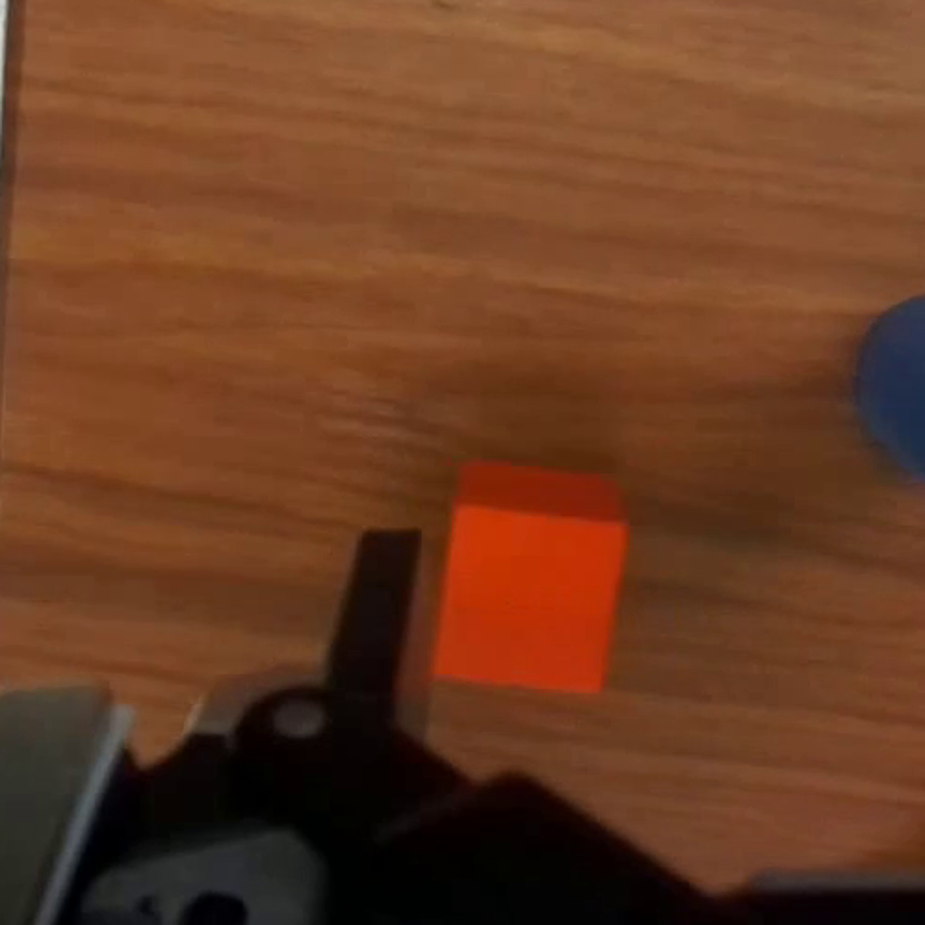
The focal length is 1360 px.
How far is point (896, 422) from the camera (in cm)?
21.6
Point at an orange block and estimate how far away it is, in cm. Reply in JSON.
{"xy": [541, 521], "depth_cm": 22.0}
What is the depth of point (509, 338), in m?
0.243
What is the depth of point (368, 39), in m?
0.232
